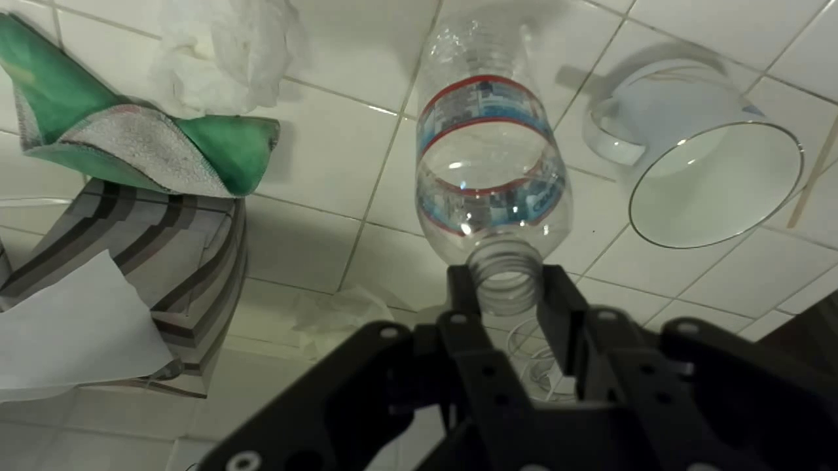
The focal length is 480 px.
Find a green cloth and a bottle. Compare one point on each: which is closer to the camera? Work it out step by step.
Green cloth: pixel (59, 93), depth: about 32.2 cm
Bottle: pixel (493, 185), depth: about 17.8 cm
Depths: 17.8 < 32.2
Closer to the camera: bottle
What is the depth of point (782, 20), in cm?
30.0
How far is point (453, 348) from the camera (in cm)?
11.0
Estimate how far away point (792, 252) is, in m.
0.459
